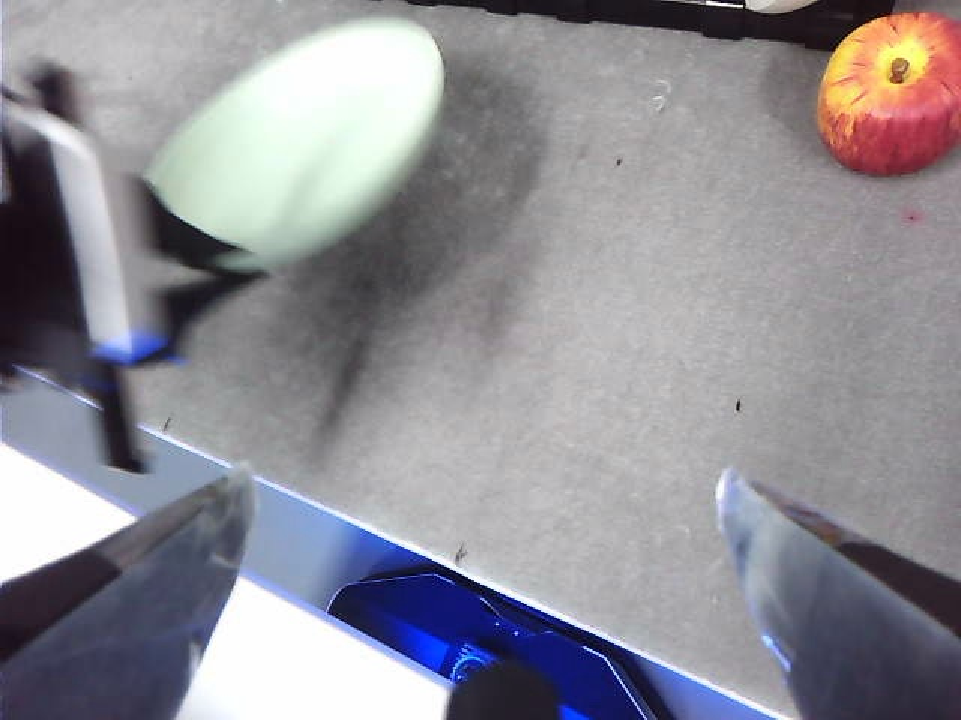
> Left or right: which way must the jaws travel to line up with the plate seen at 308,143?
Hmm, left.
> Going 30 in along the direction the fingers point: short of the plate seen at 308,143 still?
no
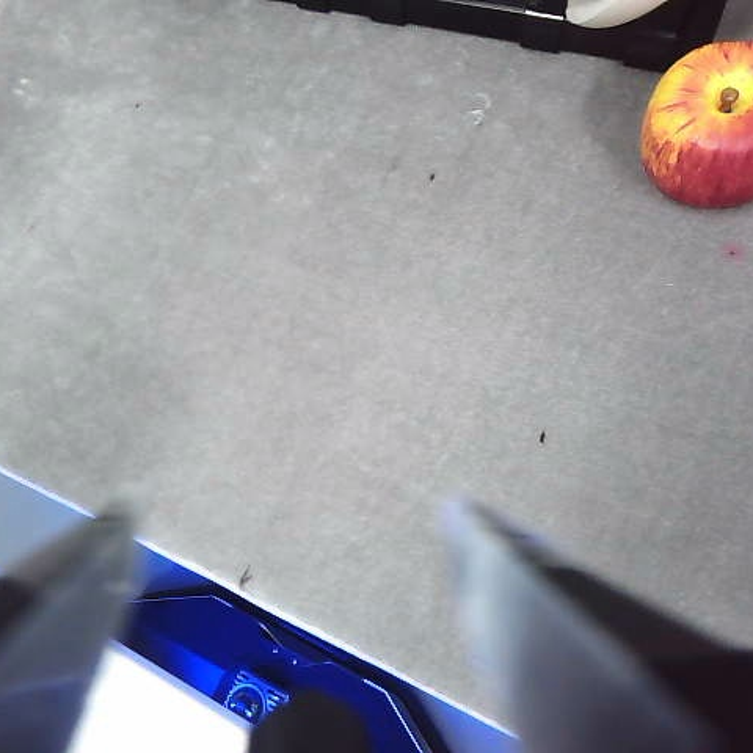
> Left or right: which way must the jaws travel to line up with the apple?
Hmm, right.
> Going 20 in along the direction the fingers point: short of the apple still?
no
